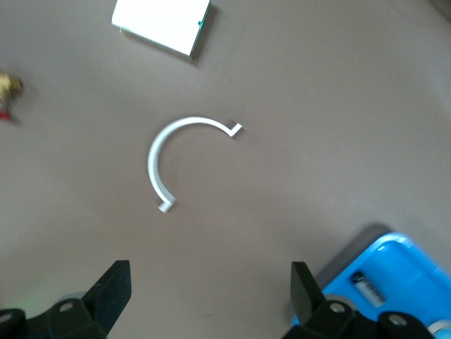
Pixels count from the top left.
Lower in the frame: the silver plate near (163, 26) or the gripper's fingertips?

The gripper's fingertips.

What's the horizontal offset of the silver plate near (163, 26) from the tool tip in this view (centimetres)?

left 8.8

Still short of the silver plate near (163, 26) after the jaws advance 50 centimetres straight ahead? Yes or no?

No.

